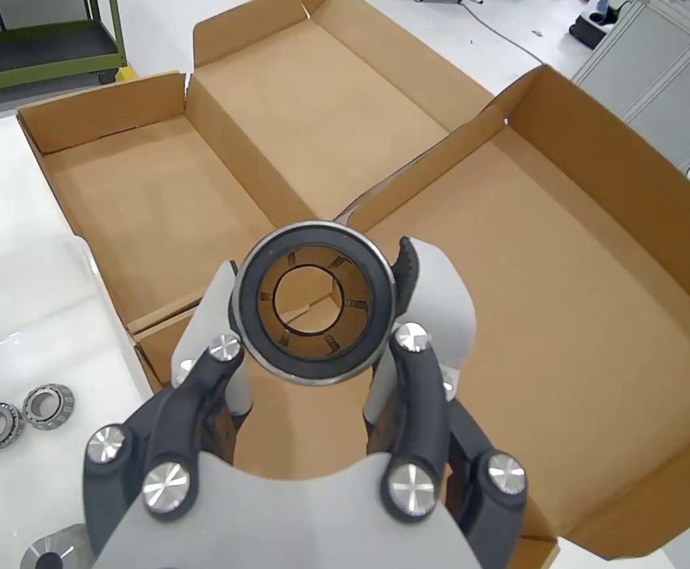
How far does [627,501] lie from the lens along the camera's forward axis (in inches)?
9.97

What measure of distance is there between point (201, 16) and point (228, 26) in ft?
5.367

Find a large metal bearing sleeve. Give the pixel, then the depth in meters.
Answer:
[314, 302], 0.367 meters

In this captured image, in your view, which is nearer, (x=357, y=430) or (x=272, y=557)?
(x=272, y=557)

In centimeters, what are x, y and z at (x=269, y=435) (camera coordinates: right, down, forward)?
(-7.1, 13.9, 29.9)

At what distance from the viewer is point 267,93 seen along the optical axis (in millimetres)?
395

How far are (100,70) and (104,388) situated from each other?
142.8 cm

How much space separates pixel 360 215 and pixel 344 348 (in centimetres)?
21.6

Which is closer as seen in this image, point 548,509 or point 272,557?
point 272,557

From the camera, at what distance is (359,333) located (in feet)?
0.335

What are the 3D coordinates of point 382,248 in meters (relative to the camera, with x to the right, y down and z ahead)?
(0.035, -0.035, 0.323)

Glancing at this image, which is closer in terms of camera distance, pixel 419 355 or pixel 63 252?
pixel 419 355

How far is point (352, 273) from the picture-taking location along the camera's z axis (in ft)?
0.350

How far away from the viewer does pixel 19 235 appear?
30.3 centimetres

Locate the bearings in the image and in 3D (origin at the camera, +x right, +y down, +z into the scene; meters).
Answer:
[22, 415], at (-0.278, 0.115, 0.244)

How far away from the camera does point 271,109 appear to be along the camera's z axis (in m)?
0.386

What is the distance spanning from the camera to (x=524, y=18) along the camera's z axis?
290.1 centimetres

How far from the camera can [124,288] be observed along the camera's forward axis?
314 mm

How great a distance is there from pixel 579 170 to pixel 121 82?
50.6cm
